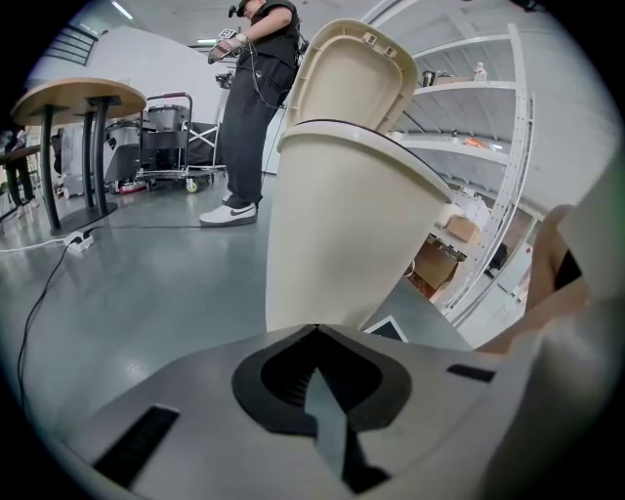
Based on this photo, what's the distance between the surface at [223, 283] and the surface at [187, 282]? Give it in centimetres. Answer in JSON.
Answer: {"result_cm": 11.1}
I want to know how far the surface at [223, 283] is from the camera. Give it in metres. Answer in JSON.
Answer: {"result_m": 0.409}
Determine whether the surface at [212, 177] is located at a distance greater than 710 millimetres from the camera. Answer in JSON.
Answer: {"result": true}
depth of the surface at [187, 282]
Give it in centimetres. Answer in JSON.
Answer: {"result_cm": 36.2}
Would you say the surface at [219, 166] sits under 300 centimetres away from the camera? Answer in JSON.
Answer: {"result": true}
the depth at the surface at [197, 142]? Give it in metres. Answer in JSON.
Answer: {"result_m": 1.357}
